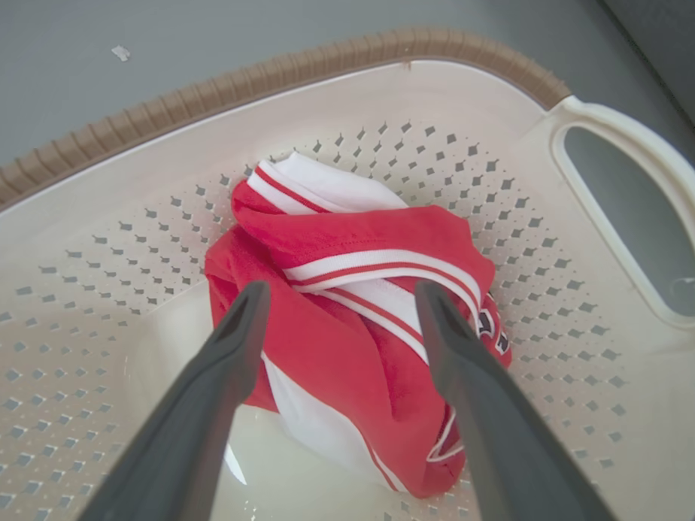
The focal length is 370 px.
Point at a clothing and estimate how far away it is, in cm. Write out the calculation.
Pixel: (358, 318)
Opposite edges: (298, 440), (404, 203)
Apparent size = sqrt((404 - 298)**2 + (440 - 203)**2) = 260 px
Physical size ~ 13.1 cm
Distance = focal length * physical size / apparent size = 370 * 13.1 / 260 = 18.6 cm
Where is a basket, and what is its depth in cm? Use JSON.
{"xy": [95, 265], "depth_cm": 16.9}
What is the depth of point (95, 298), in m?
0.191
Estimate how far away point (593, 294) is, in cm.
17.4
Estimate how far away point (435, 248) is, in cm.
18.3
